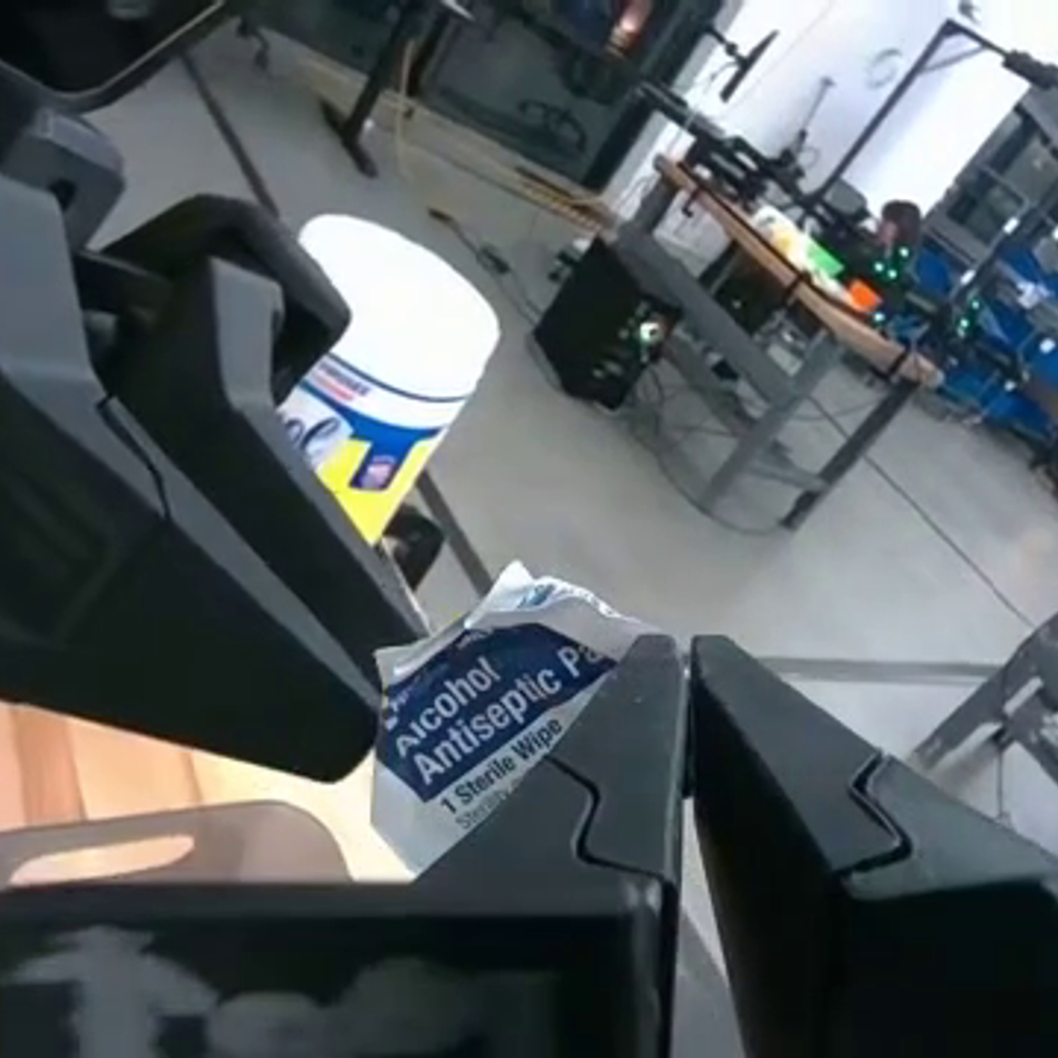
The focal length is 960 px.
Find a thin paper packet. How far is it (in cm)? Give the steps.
Pixel: (495, 680)
Edge pixels: (374, 796), (572, 586)
Size in the image = sqrt((572 - 374)**2 + (796 - 586)**2) = 289 px
Real size ~ 3.4 cm
Depth = focal length * real size / size in the image = 960 * 3.4 / 289 = 11.3 cm
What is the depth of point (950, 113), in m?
4.594
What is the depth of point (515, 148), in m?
5.102
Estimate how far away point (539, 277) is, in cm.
447.0
